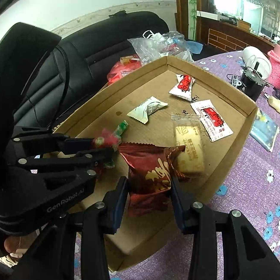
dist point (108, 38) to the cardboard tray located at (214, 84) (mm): 920
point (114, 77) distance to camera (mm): 710
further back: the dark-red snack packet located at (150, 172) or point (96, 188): point (96, 188)
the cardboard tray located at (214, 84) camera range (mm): 190
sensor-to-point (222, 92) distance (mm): 187
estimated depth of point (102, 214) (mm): 70
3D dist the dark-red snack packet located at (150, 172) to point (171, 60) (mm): 232
